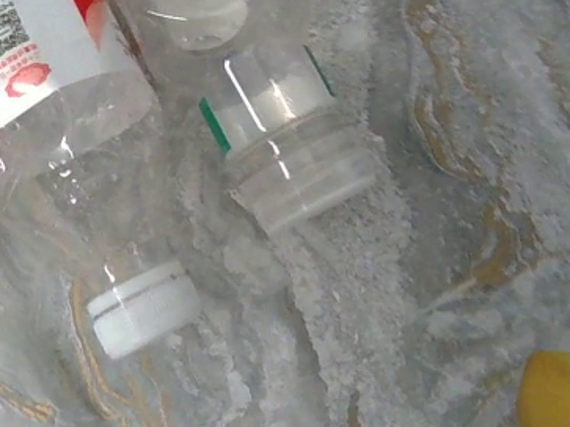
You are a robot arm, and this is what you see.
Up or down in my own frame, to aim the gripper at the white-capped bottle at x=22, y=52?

up

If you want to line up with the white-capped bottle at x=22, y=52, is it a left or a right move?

left

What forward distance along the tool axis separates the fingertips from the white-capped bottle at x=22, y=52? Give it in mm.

97

